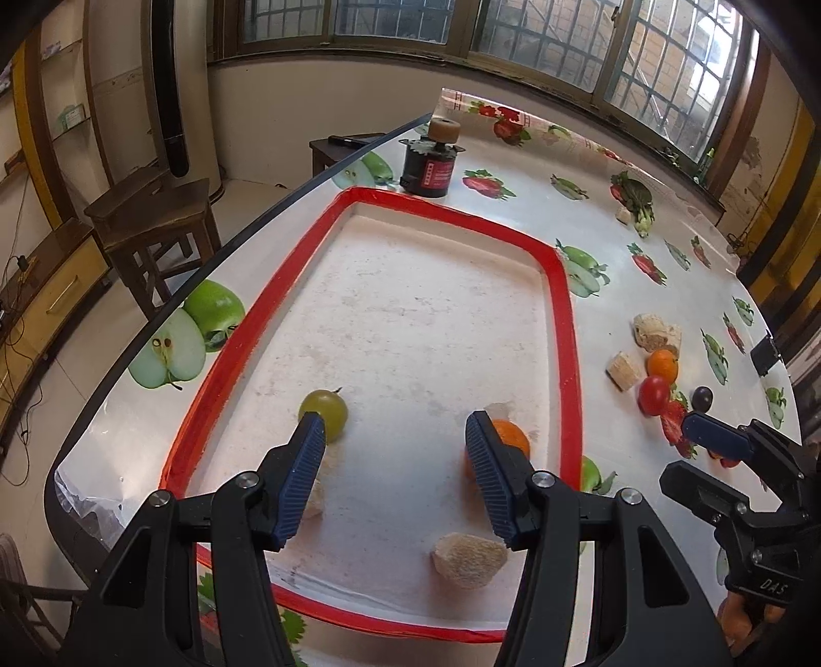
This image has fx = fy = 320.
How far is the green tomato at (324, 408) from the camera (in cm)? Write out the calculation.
Actual size ~ 2.4 cm
Endpoints: (307, 394), (344, 425)
Size in the image = sqrt((344 - 307)**2 + (425 - 394)**2) = 48 px
Depth = focal length * actual size / size in the image = 320 * 2.4 / 48 = 16.0 cm
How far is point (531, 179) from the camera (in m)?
0.43
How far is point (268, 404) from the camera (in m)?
0.17
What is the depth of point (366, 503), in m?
0.15
